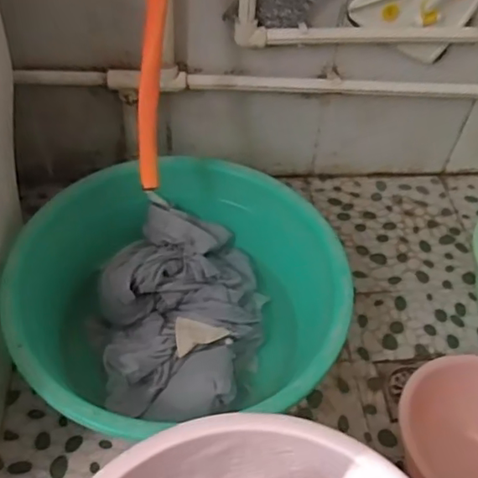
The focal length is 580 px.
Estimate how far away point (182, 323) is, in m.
0.86
